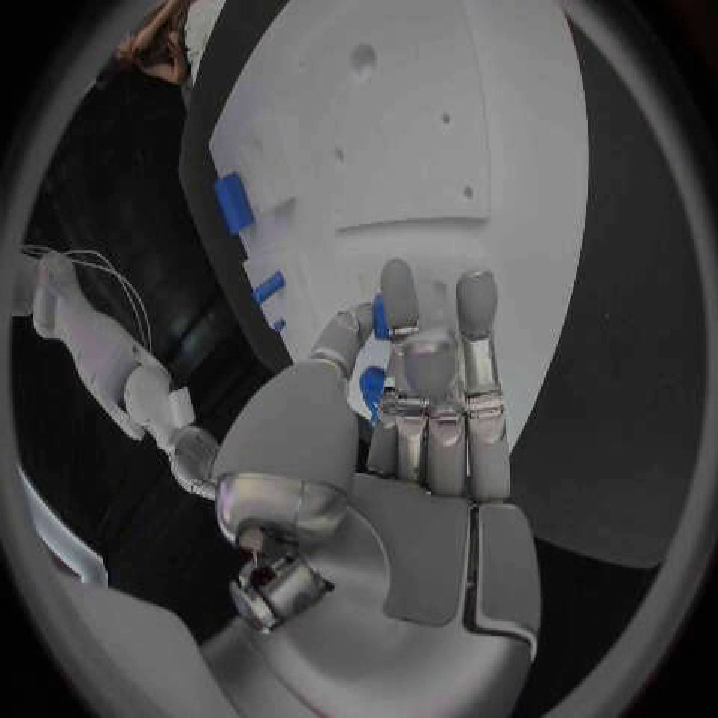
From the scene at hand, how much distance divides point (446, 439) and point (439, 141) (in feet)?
0.364

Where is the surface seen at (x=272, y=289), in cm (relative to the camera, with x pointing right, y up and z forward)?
(-10.1, 6.3, 21.2)

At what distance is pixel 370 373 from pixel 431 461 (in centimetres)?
14.2

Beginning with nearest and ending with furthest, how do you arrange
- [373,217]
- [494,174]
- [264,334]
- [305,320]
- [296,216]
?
[494,174] → [373,217] → [296,216] → [305,320] → [264,334]

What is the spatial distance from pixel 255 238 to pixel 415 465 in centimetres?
28.8

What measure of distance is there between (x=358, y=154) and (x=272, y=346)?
0.418m

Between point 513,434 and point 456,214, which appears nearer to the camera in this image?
point 456,214

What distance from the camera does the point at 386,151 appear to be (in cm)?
9.1

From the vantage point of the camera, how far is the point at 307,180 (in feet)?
0.455

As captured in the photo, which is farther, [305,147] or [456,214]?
[305,147]

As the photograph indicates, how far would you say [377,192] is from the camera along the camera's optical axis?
10.8 centimetres

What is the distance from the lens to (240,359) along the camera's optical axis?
1.212 metres

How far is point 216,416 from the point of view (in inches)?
42.84

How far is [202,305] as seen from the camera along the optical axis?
86.1 cm

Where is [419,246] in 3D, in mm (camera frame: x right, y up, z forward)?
(36, 57, 119)

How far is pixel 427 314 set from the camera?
13.5cm

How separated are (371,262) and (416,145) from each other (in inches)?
2.93

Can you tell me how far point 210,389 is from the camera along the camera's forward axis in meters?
1.112

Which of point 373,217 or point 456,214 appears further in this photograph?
point 373,217

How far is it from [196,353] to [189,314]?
0.701 ft

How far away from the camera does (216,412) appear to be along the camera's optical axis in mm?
1118

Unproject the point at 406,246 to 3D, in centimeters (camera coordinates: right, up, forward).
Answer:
(2.8, 5.9, 12.4)

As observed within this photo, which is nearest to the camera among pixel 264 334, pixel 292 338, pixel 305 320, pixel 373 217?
pixel 373 217
